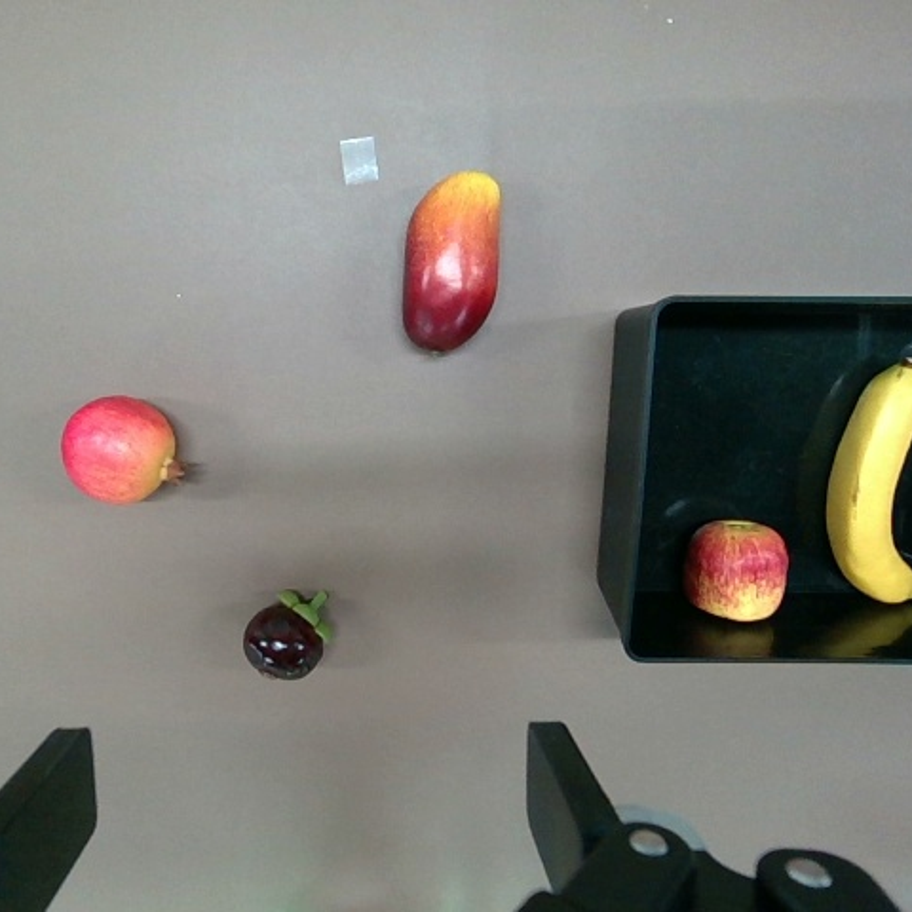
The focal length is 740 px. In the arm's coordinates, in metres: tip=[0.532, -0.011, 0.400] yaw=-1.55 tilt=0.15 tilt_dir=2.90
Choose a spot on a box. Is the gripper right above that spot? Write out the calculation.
Box: at (626, 477)
Spot straight below the gripper: (367, 423)
Offset right in the image ≈ 0.177 m
Offset up in the image ≈ -0.028 m
Image right, in the arm's axes = (cos(yaw), sin(yaw)) = (cos(-1.55), sin(-1.55)) = (0.021, -1.000)
Image up, in the arm's axes = (-sin(yaw), cos(yaw)) = (1.000, 0.021)
Move = offset right × image right + offset up × image up = 0.177 × (0.021, -1.000) + (-0.028) × (1.000, 0.021) = (-0.024, -0.178) m
Goal = tip + move = (0.532, -0.011) + (-0.024, -0.178) = (0.508, -0.189) m
Length of the move = √((-0.024)² + (-0.178)²) = 0.180 m
Lined up (within 0.02 m)? 0.180 ≥ 0.02, so no
